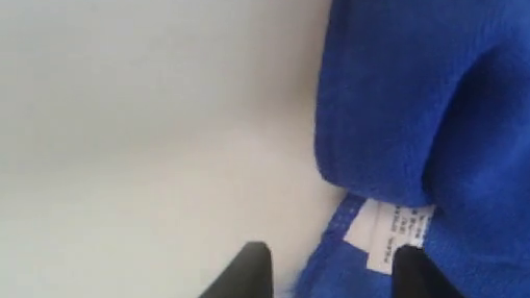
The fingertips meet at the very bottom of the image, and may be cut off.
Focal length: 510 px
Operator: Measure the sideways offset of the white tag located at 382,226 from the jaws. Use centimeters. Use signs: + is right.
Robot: +1.5
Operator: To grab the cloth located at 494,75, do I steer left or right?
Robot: right
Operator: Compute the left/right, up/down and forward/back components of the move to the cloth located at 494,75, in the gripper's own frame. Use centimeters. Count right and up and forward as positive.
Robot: (+4.6, +4.1, +3.8)
